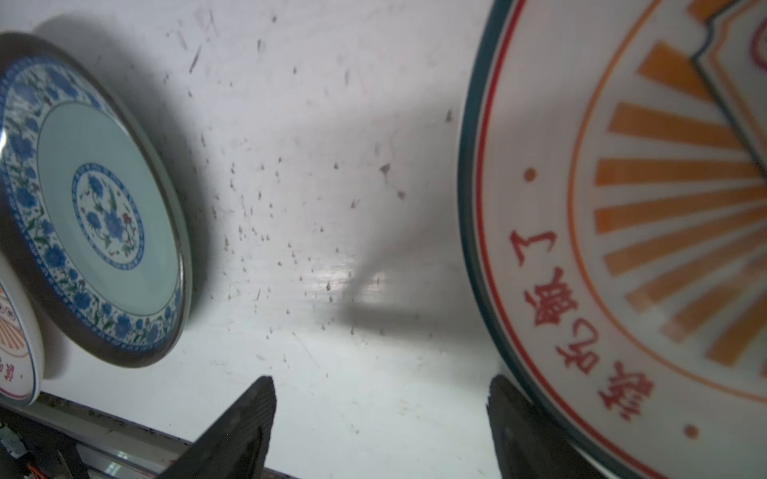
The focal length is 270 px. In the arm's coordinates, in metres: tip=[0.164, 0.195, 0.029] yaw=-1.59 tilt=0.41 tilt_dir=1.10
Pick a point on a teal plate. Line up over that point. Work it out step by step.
Teal plate: pixel (94, 236)
Spot straight below the gripper: (395, 353)
Error right in the image ≈ -0.175 m
Error up in the image ≈ 0.031 m
Image right, in the arm's axes = (cos(yaw), sin(yaw)) = (cos(-1.59), sin(-1.59)) = (-0.019, -1.000)
Image up, in the arm's axes = (-sin(yaw), cos(yaw)) = (1.000, -0.019)
Move = error right · image right + error up · image up = -0.175 · (-0.019, -1.000) + 0.031 · (1.000, -0.019) = (0.034, 0.174) m
Goal = tip + move = (0.164, 0.195) + (0.034, 0.174) = (0.198, 0.369) m
Distance to move = √(0.034² + 0.174²) = 0.177 m
Already lined up (within 0.02 m)? 0.177 ≥ 0.02, so no
